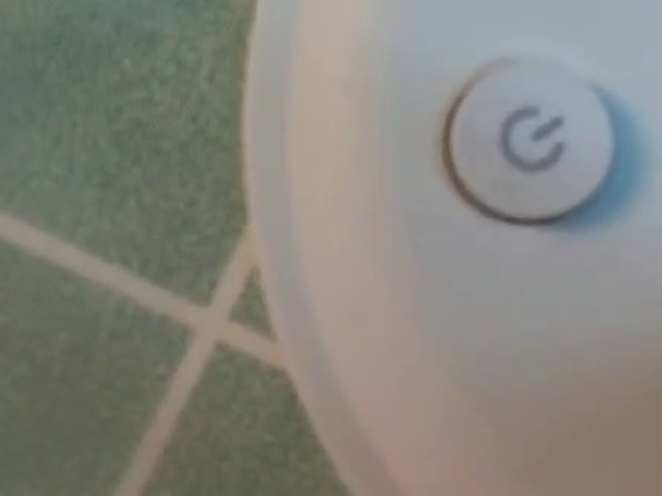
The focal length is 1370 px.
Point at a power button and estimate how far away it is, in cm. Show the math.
Pixel: (528, 141)
Edges: (446, 141), (614, 141)
Apparent size = 614 - 446 = 168 px
Actual size ≈ 1.5 cm
Distance = focal length * actual size / apparent size = 1370 * 1.5 / 168 = 12.2 cm
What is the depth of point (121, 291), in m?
0.159
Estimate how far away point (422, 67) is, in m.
0.129
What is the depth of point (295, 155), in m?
0.132
